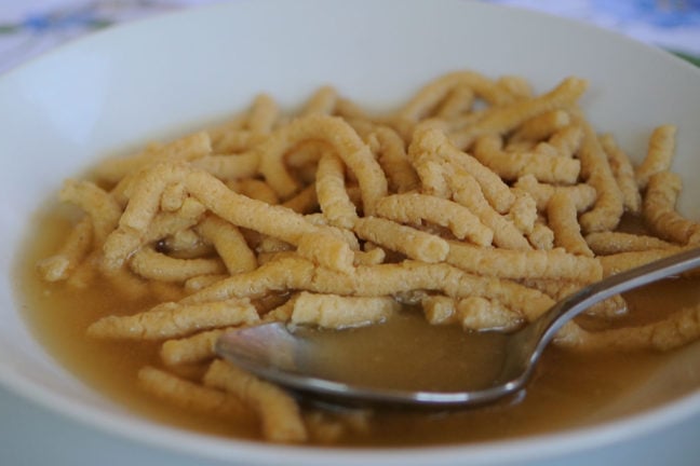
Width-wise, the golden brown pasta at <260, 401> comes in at 0.3 inches.
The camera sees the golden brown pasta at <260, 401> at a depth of 10.3 inches.
